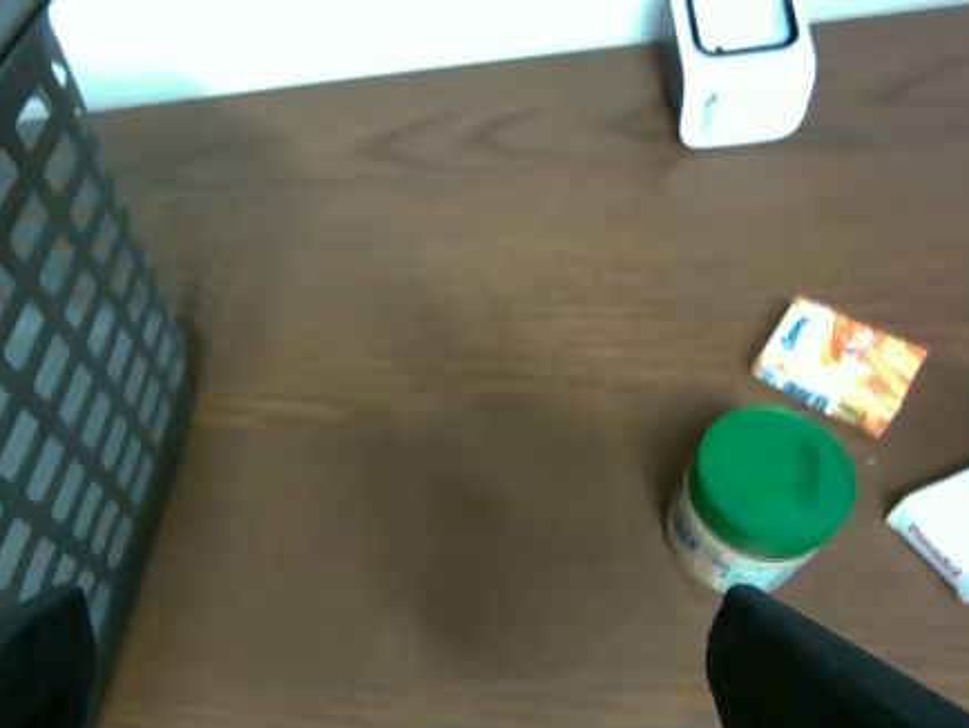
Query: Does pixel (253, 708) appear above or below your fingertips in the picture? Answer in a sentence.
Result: Pixel (253, 708) appears below the fingertips in the picture.
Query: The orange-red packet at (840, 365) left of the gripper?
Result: no
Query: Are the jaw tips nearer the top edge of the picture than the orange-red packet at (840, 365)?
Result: No.
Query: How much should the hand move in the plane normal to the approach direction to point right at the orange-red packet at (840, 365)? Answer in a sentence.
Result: The in-plane displacement from the gripper axis to the orange-red packet at (840, 365) amounts to 243 millimeters right and 101 millimeters down.
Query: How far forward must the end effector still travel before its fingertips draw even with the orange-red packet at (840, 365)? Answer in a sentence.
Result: Only counting the approach direction, the orange-red packet at (840, 365) is forward of the fingertip plane by 285 millimeters.
